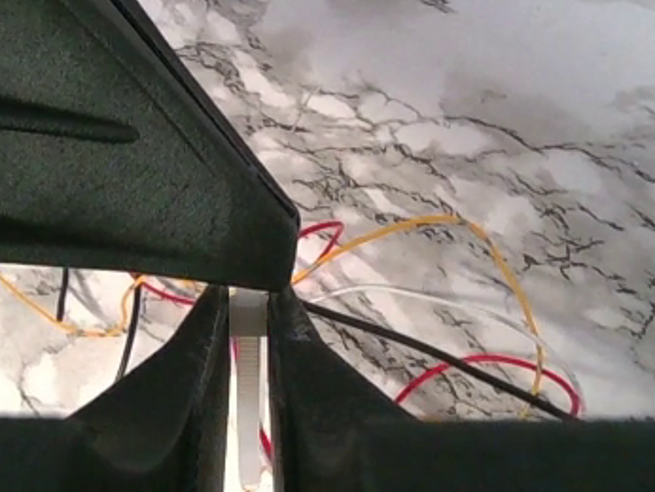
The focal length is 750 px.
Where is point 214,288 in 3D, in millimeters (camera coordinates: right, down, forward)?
(-22, 8, 144)

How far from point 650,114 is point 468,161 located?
6.3 cm

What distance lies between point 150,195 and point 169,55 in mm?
26

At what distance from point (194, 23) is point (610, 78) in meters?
0.175

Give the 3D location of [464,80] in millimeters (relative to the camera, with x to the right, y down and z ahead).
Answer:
(52, -63, 285)

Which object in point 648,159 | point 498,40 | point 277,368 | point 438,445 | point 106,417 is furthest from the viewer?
point 498,40

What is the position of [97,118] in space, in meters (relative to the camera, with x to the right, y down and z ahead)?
(-0.039, -0.021, 0.121)

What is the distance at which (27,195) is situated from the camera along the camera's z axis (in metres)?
0.124

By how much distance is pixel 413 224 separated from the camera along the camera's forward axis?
275mm

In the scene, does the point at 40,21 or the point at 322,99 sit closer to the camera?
the point at 40,21

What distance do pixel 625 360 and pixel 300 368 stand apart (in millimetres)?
175

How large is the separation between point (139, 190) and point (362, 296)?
0.157 m

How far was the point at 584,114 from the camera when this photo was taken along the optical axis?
0.884 ft

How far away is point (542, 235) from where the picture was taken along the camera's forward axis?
0.262 m

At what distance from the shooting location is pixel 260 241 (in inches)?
5.00

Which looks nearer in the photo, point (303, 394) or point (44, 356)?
point (303, 394)

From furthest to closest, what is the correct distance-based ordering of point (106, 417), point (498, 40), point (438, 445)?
1. point (498, 40)
2. point (106, 417)
3. point (438, 445)

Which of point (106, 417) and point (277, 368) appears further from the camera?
point (277, 368)

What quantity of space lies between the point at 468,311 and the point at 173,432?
0.196m

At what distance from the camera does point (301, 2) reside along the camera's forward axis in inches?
12.40

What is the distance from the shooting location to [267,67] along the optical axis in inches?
12.22

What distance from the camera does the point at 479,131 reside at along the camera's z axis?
278mm

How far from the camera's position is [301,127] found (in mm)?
298
